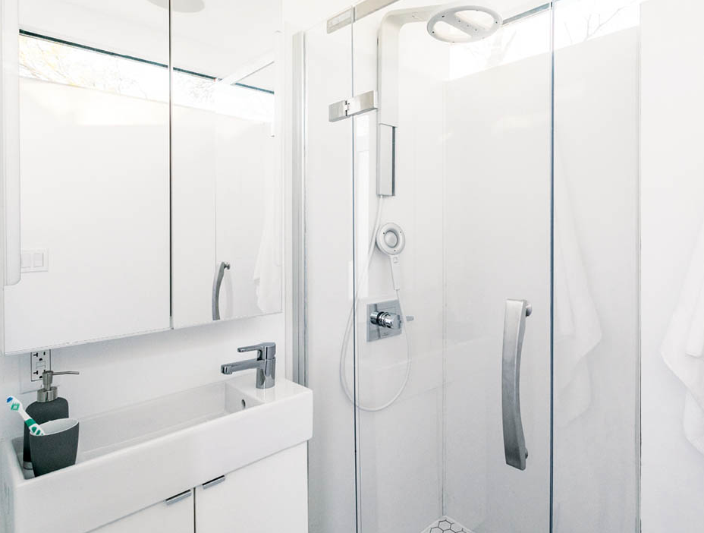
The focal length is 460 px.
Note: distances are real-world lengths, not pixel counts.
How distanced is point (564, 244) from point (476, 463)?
25.7 inches

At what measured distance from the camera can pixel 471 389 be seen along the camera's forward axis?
1.27 m

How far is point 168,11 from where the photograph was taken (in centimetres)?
125

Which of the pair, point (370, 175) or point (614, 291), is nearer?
point (614, 291)

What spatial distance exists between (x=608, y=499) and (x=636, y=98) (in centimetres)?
97

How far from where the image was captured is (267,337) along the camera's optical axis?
160cm

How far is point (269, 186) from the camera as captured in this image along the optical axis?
150cm

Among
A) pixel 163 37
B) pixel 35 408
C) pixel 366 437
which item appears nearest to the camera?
pixel 35 408

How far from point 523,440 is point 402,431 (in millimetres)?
405

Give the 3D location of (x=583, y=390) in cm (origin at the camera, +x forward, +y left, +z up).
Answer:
(111, -56, -30)

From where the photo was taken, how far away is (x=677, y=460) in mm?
1313

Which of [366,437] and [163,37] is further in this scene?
[366,437]

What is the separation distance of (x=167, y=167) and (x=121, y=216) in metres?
0.19

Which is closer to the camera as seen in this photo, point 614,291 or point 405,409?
point 614,291

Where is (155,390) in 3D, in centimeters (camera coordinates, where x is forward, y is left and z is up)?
(134, 58, -36)

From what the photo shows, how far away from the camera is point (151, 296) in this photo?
126 centimetres

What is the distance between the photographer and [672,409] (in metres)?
1.32

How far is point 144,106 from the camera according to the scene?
1.22 m

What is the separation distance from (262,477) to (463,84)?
1.19m

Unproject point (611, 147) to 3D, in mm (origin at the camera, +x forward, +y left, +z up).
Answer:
(1071, -610, 280)

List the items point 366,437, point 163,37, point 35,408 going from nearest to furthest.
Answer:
point 35,408
point 163,37
point 366,437

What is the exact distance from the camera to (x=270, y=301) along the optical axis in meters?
1.51

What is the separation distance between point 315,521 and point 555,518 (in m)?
0.90
